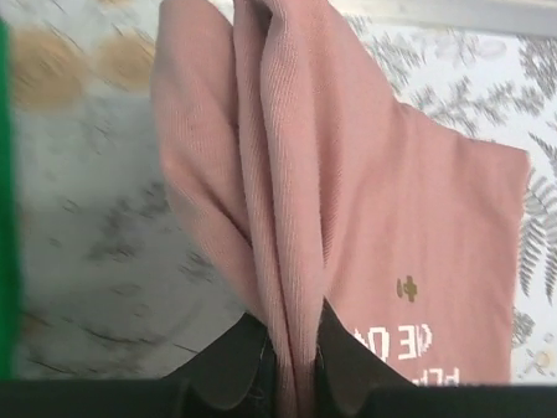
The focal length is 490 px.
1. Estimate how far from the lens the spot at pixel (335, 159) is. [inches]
Roughly 5 inches.
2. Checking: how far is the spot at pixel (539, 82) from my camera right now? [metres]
Roughly 0.30 metres.
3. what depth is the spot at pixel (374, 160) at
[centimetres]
Roughly 22 centimetres.
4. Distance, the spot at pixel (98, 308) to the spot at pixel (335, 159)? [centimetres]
Roughly 14 centimetres.
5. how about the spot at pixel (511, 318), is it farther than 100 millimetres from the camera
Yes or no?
Yes.
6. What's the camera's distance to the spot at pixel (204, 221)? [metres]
Roughly 0.12 metres.
